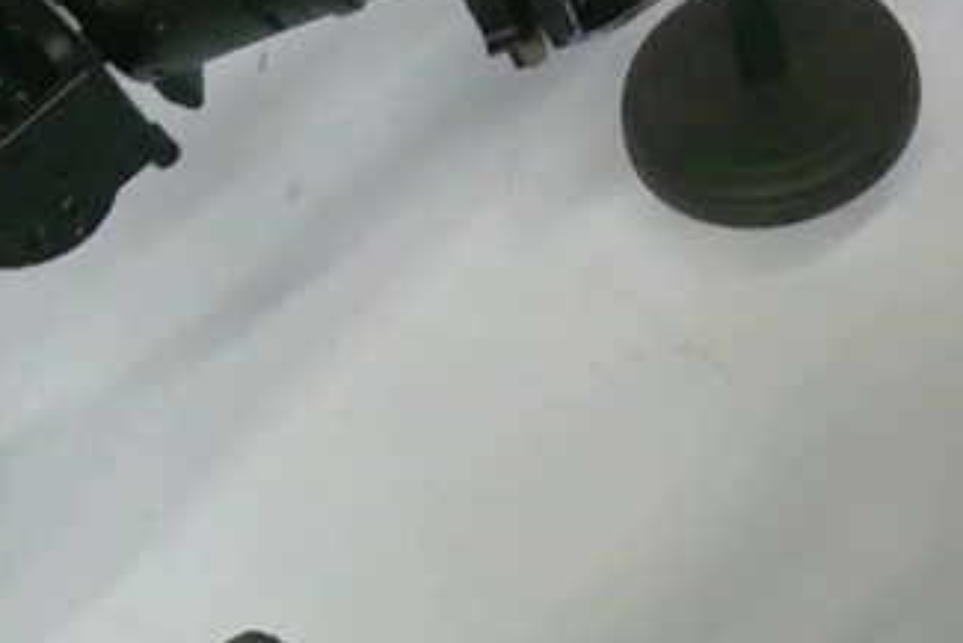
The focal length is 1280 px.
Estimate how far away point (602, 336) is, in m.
0.522
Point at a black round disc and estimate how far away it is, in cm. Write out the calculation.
Pixel: (751, 155)
Endpoints: (627, 134), (915, 66)
Size in pixels = √((915 - 627)² + (134 - 66)²) = 296 px
Actual size ≈ 12.7 cm
Depth = focal length × actual size / size in pixels = 1280 × 12.7 / 296 = 54.9 cm
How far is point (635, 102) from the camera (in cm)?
56.0
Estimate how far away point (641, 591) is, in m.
0.470
